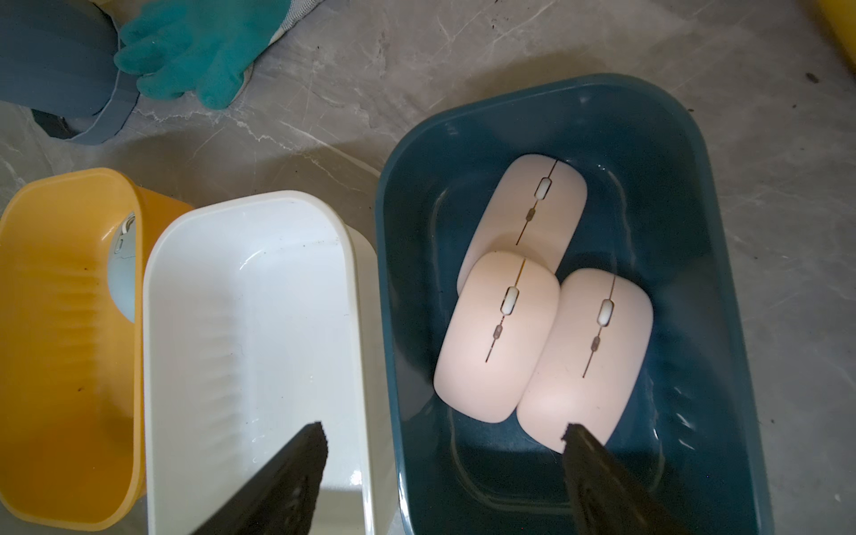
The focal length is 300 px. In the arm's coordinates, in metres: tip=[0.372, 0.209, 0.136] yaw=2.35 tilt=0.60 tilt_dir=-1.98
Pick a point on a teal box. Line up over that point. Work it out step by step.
Teal box: at (694, 277)
Where the gripper would land: (472, 372)
Error right in the image ≈ 0.111 m
Error up in the image ≈ 0.052 m
Image right, in the arm's axes = (cos(yaw), sin(yaw)) = (cos(2.35), sin(2.35)) = (-0.703, 0.711)
Image up, in the arm's axes = (-sin(yaw), cos(yaw)) = (-0.711, -0.703)
Move = error right × image right + error up × image up = 0.111 × (-0.703, 0.711) + 0.052 × (-0.711, -0.703) = (-0.115, 0.042) m
New position = tip + move = (0.372, 0.209) + (-0.115, 0.042) = (0.257, 0.251) m
Distance to move = √((-0.115)² + 0.042²) = 0.122 m
Lined up before moving (within 0.02 m)? 0.122 ≥ 0.02, so no
